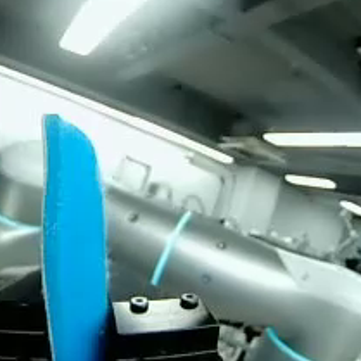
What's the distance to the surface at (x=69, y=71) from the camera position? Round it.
464 centimetres from the camera.
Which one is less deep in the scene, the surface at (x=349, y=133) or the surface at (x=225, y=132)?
The surface at (x=349, y=133) is closer.
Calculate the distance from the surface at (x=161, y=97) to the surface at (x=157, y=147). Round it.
I get 74 centimetres.
